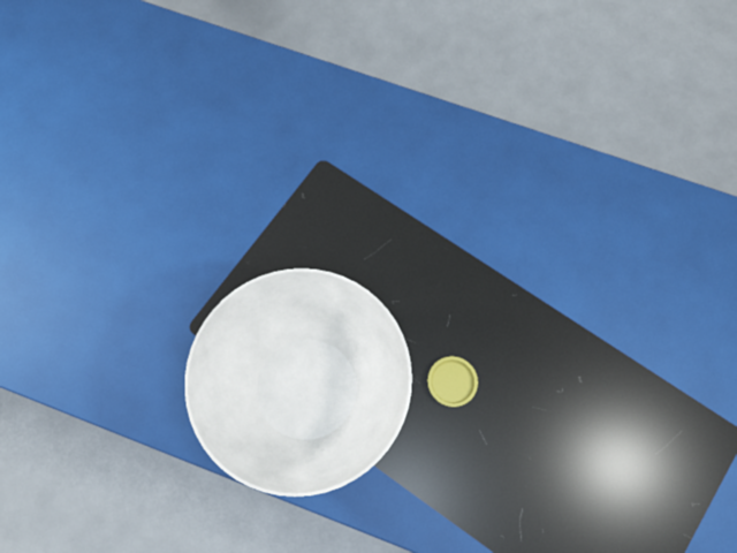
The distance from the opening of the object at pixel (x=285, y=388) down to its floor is 10 cm.
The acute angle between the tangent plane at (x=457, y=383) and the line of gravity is 90 deg.
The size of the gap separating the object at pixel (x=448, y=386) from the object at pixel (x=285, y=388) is 6 cm.
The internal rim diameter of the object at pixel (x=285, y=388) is 22 cm.
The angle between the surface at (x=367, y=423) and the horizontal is 54 deg.
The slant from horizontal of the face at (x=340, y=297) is 64 deg.
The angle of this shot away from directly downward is 16 deg.
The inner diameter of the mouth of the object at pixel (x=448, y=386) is 5 cm.
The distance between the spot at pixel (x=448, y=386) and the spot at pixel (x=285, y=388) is 19 cm.
